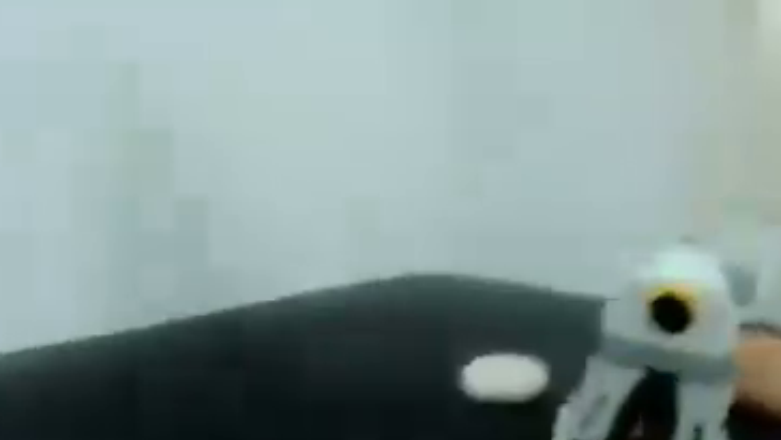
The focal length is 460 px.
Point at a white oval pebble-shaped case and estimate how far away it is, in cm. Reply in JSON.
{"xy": [505, 376], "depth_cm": 32.9}
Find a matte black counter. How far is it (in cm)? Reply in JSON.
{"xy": [114, 438], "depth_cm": 24.2}
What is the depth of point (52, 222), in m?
0.40
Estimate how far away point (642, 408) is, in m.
0.23
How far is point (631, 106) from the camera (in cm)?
60.2
